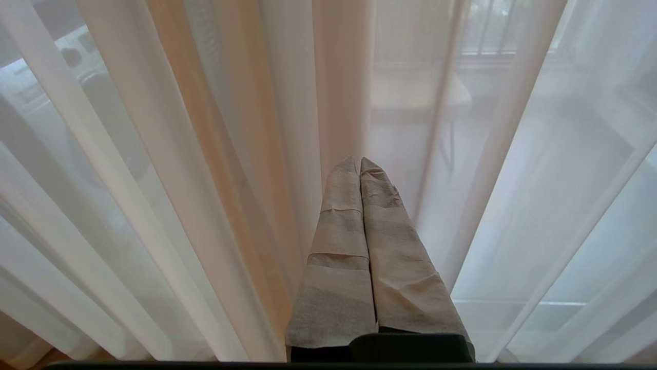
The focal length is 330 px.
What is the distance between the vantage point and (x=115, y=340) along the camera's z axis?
986 millimetres

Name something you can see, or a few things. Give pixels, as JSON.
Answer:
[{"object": "beige-tinted folds", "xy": [246, 153]}]
